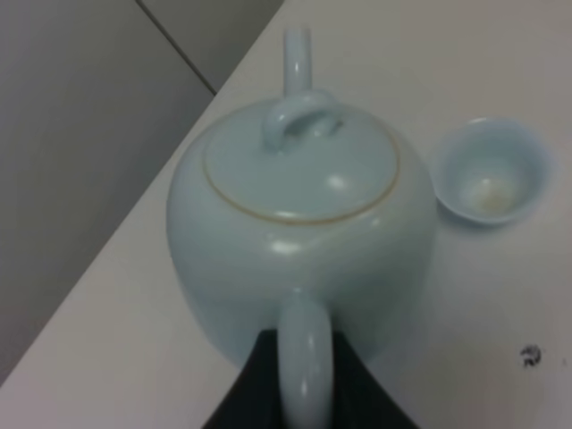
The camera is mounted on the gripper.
**In this image, which is closer: the surface at <220, 114> or the surface at <447, 250>?**
surface at <447, 250>

**In this image, which is closer: the surface at <527, 256> or the surface at <147, 259>?**
surface at <527, 256>

**In this image, which is closer: the surface at <5, 59> or the surface at <470, 332>?**
surface at <470, 332>

**depth of the surface at <505, 101>
Give it in centimetres.**
33.6

**Can you measure the surface at <505, 101> to the surface at <447, 250>, in centimetres?**
10.4

